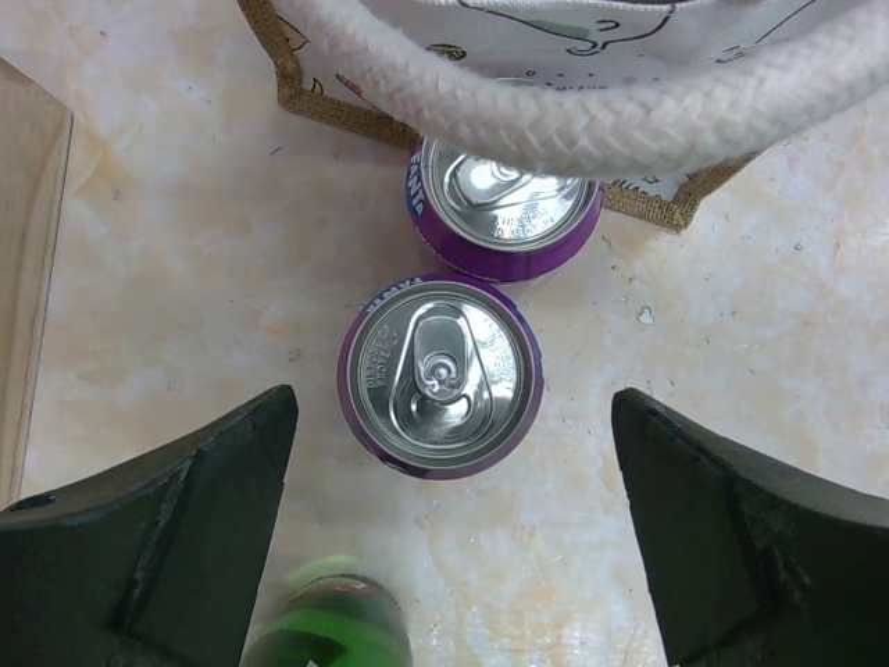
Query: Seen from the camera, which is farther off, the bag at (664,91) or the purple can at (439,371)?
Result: purple can
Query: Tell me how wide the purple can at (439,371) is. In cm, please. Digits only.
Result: 6.1
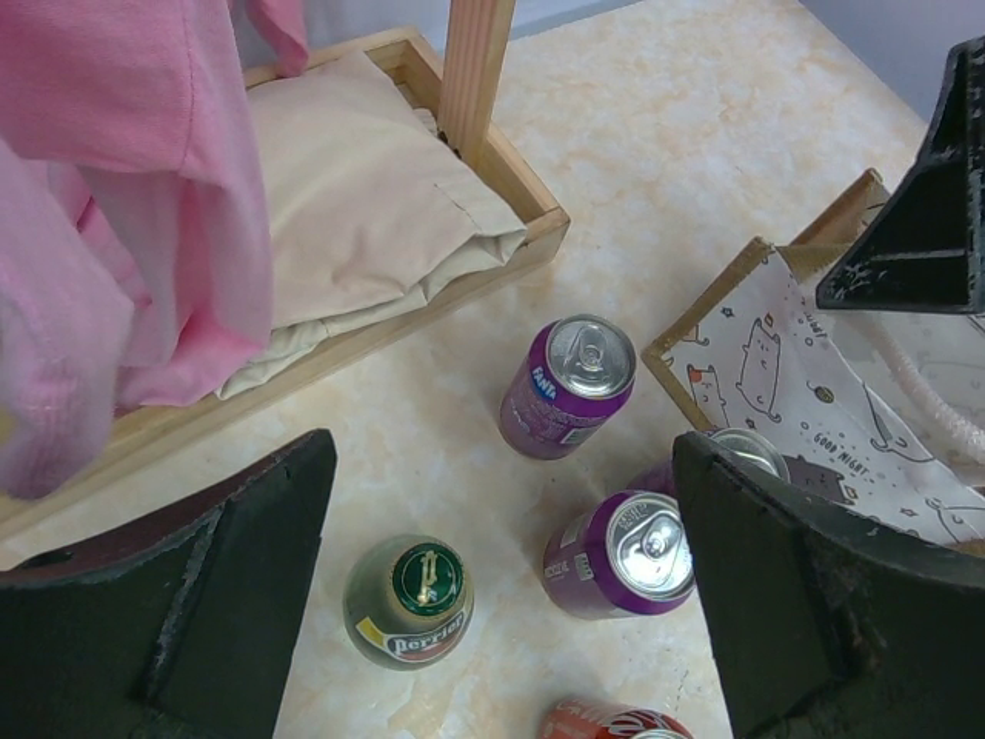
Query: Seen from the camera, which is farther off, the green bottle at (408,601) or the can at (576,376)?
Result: can
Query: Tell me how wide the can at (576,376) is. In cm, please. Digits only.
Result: 5.9
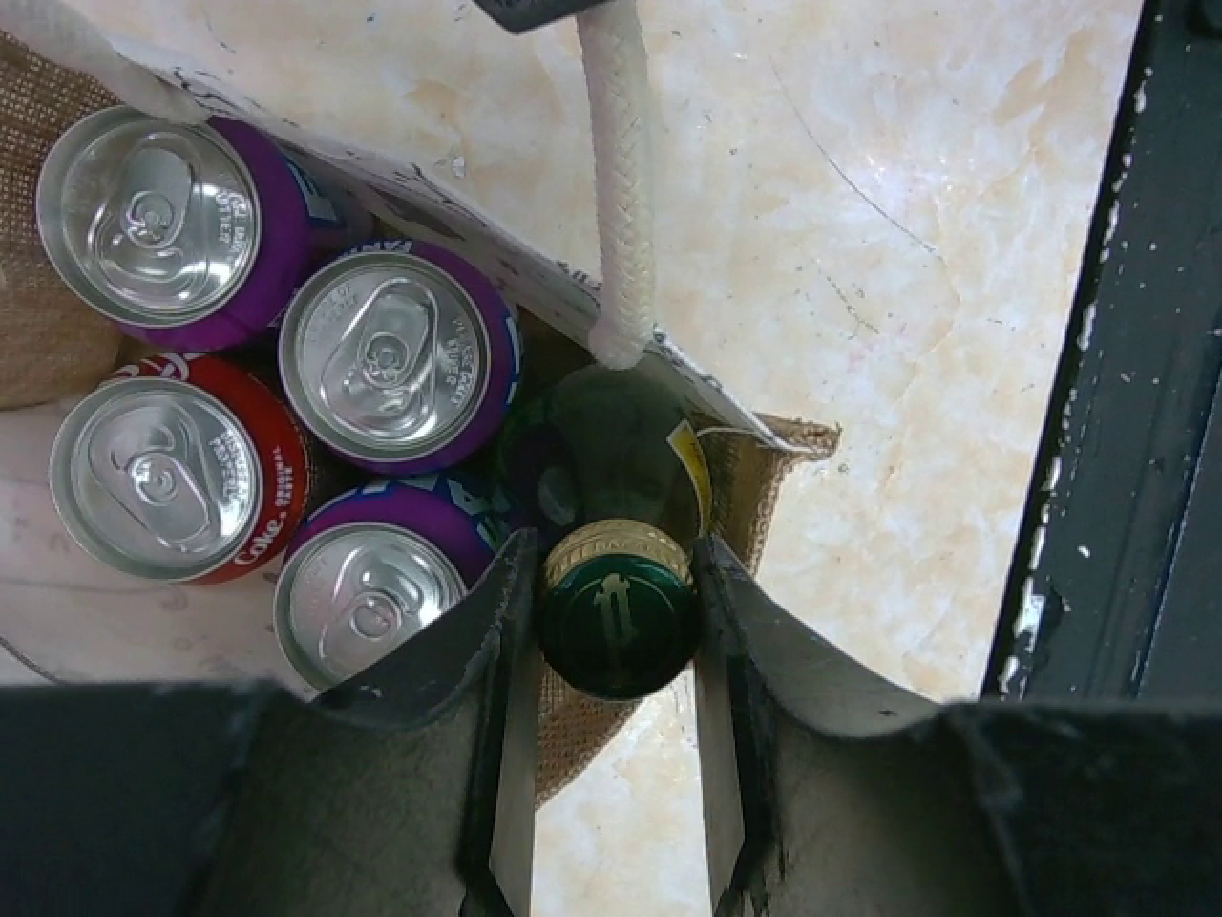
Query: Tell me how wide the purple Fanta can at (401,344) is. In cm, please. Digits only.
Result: 5.9
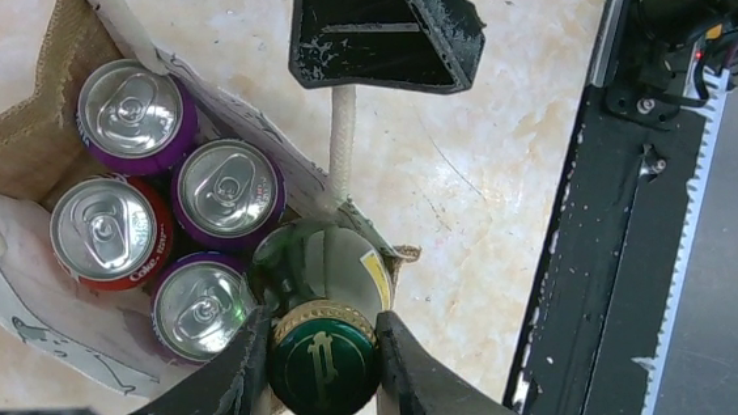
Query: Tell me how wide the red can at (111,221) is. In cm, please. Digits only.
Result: 6.2
